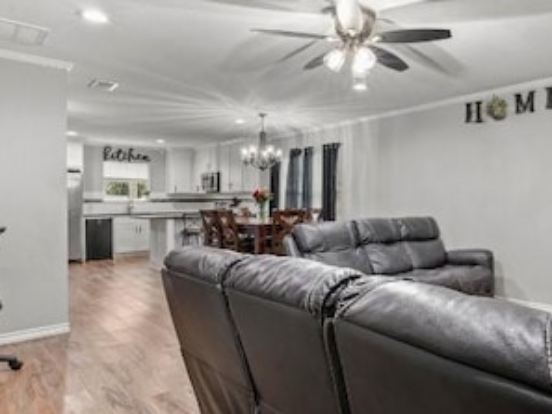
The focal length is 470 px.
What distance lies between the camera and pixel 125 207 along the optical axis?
1051cm

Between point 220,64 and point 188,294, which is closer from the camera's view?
point 188,294

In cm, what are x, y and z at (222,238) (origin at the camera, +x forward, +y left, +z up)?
(744, 68, -47)

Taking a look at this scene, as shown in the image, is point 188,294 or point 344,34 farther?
point 344,34

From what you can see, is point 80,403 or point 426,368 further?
point 80,403

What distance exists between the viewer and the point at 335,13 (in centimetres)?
269

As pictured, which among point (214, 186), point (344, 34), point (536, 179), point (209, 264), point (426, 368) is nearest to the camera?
point (426, 368)

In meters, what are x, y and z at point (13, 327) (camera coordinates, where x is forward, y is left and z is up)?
(4.60, 2.05, -1.01)

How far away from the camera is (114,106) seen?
22.8 ft

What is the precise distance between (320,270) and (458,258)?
394cm

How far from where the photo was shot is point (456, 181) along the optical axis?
5423 millimetres

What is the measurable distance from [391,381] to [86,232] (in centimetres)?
953

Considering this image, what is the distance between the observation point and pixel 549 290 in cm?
433

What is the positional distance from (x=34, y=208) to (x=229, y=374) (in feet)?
11.0

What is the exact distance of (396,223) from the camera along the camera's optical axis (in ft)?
16.7

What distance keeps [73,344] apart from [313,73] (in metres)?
3.17

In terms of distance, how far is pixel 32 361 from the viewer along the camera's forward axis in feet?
13.2

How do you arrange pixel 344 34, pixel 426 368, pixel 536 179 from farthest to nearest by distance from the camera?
pixel 536 179, pixel 344 34, pixel 426 368

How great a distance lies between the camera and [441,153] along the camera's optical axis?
5.62 m

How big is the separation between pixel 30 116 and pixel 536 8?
13.5 feet

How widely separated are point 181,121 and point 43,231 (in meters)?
3.72

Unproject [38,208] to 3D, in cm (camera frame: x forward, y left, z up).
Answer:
(472, 191, -2)

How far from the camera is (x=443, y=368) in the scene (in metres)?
0.80
